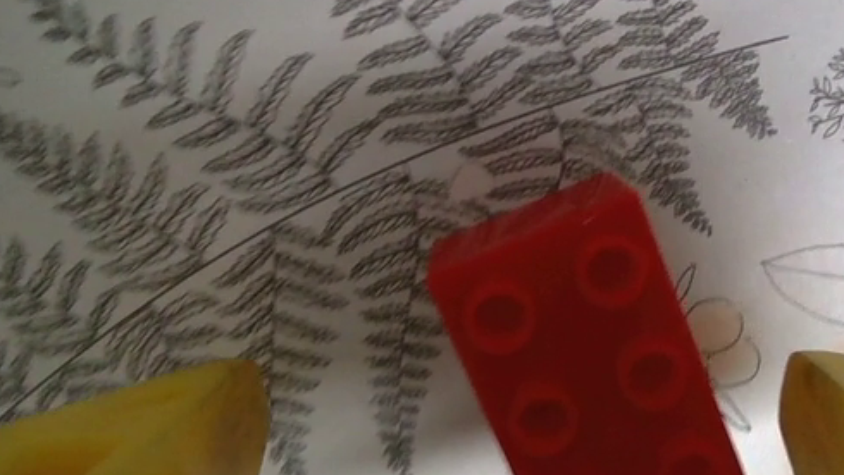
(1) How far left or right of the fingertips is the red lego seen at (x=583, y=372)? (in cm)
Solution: 0.8 right
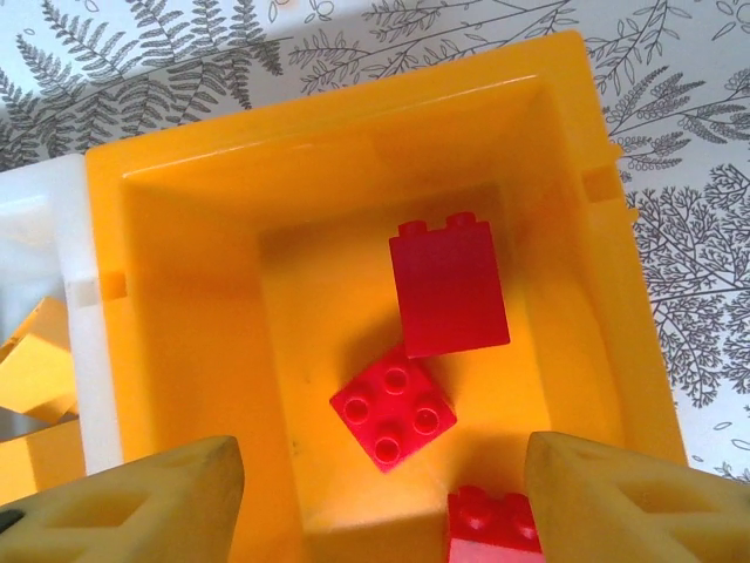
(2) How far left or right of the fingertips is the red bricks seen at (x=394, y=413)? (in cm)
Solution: 0.4 right
